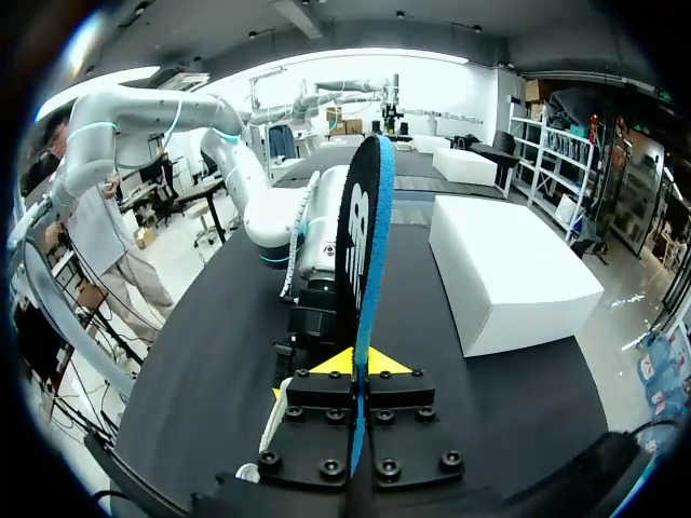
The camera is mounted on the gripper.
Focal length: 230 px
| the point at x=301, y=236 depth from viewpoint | 34.3 cm. |
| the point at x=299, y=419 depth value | 6.7 cm. |
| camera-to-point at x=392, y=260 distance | 57.6 cm. |
